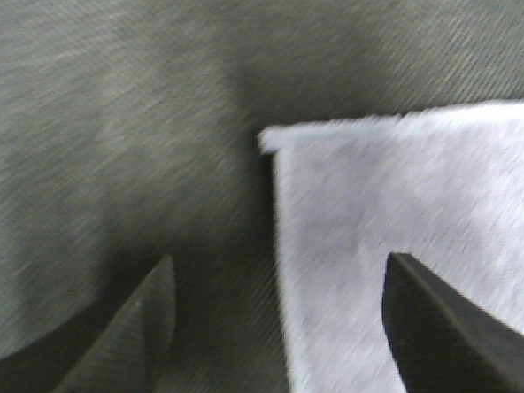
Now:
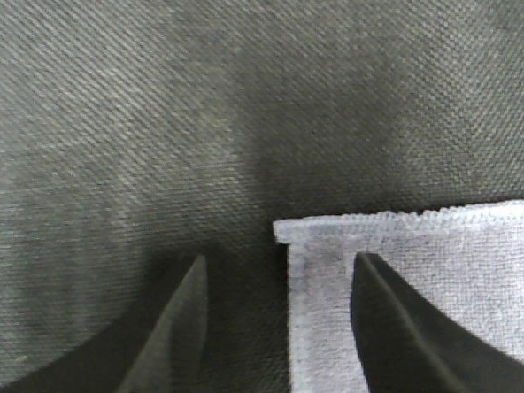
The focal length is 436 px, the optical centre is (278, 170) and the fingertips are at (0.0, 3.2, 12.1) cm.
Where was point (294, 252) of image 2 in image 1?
[279, 162]
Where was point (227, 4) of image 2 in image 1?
out of view
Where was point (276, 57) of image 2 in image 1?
out of view
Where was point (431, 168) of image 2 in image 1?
[413, 72]
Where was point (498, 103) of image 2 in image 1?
[475, 8]
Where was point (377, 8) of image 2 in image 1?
out of view
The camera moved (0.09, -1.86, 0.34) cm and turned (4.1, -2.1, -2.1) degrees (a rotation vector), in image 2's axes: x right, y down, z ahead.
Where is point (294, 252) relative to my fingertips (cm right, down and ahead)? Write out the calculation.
In image 1: (279, 162)
Lens distortion: small
Without the rotation = (279, 162) rotated by (-4.1, 2.1, 2.1) degrees = (295, 194)
Shift in y = 194 − 252 = -58 px
Pixels from centre = 194 − 170 = 24 px
Depth = (focal length × move down − pixels from centre × move ahead) ÷ shift = (436 × (-1.86) − 24 × 0.34) ÷ (-58) = (-810.96 − 8.16) ÷ (-58) = -819.12 ÷ (-58) = 14.1 cm
Right of the camera = (x − centre x) × depth ÷ focal length = (294 − 278) × 14.1 ÷ 436 = 0.5 cm
Down from the camera = (y − centre y) × depth ÷ focal length = (252 − 170) × 14.1 ÷ 436 = 2.7 cm
From the fingertips = (right, down, depth) − fingertips = (0.5, 2.7, 14.1) − (0.0, 3.2, 12.1) = (0.5, -0.5, 2.0) cm
Would the fingertips close on that exact spot? no
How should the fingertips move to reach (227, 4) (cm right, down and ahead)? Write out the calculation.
In image 1: out of view, so can't triangulate
Depth by eye ≈ 13.7 cm
Right of the camera = (x − centre x) × depth ÷ focal length = (227 − 278) × 13.7 ÷ 436 = -1.6 cm
Down from the camera = (y − centre y) × depth ÷ focal length = (4 − 170) × 13.7 ÷ 436 = -5.2 cm
From the fingertips = (right, down, depth) − fingertips = (-1.6, -5.2, 13.7) − (0.0, 3.2, 12.1) = (-1.6, -8.4, 1.6) cm
Would the fingertips close on that exact spot? no
